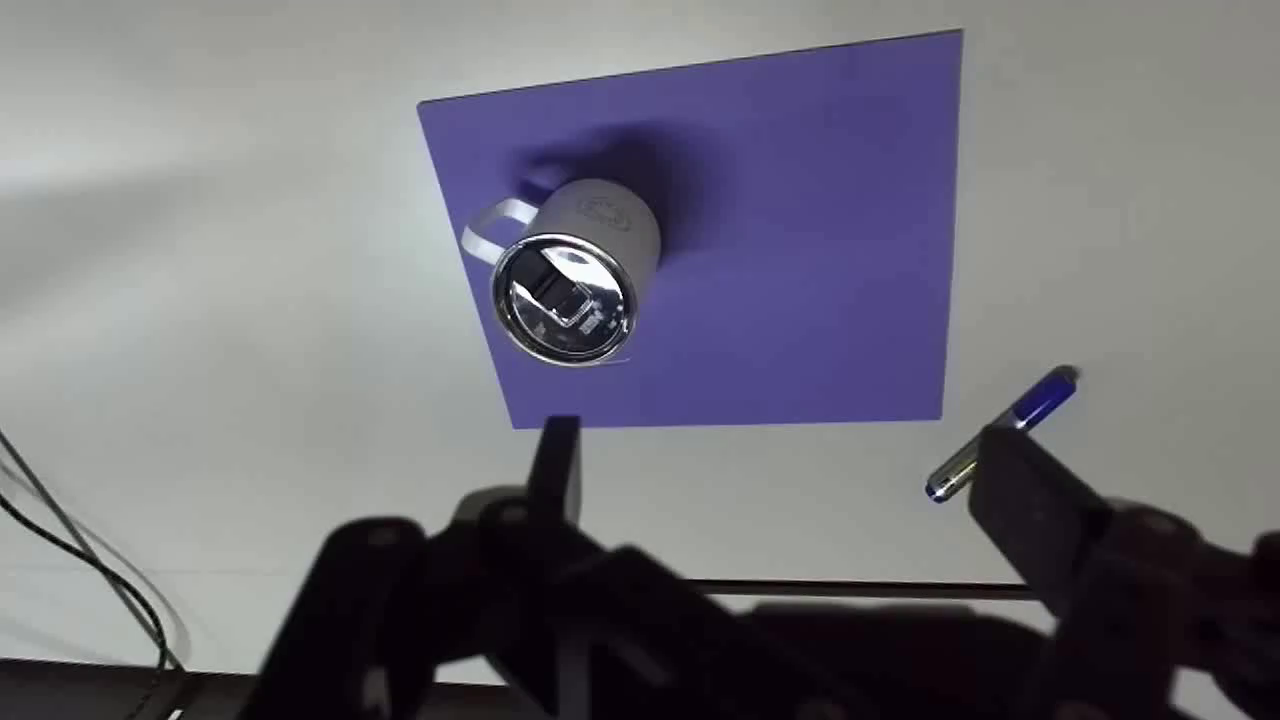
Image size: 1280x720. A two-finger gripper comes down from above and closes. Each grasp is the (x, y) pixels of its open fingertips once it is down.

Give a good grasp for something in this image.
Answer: [[925, 462], [962, 487]]

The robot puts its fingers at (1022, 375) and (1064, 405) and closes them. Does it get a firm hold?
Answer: Yes

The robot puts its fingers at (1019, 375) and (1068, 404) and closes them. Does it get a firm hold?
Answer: Yes

